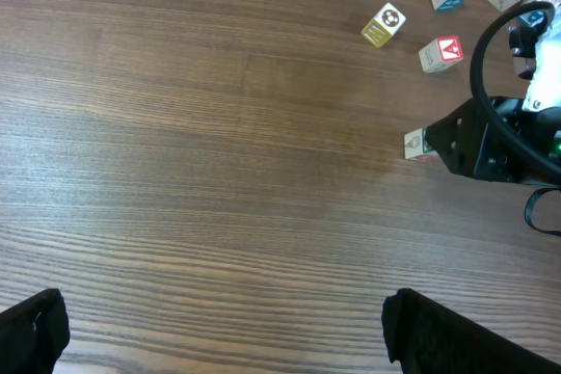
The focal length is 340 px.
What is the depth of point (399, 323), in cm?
9.4
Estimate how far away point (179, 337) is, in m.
0.34
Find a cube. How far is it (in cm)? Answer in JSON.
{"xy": [442, 53], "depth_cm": 39.1}
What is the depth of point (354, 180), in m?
0.39
